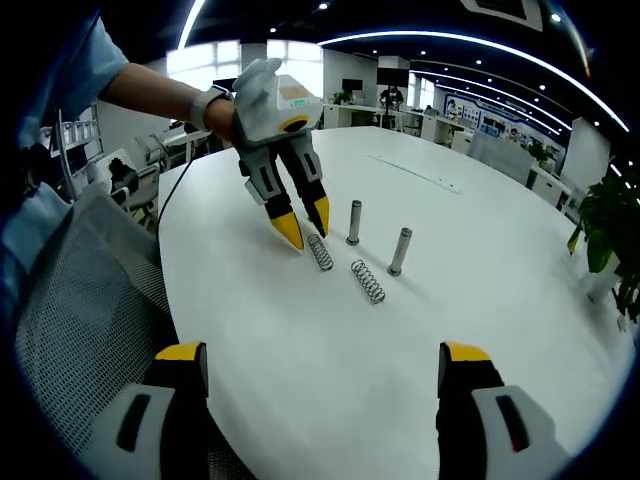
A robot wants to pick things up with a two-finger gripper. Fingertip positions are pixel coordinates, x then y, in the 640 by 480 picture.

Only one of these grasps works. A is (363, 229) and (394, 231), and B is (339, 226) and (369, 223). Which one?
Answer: B

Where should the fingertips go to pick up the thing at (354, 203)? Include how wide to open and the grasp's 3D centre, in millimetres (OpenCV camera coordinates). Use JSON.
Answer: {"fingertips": [[338, 222], [369, 224]], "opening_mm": 39, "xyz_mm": [38, -29, 261]}

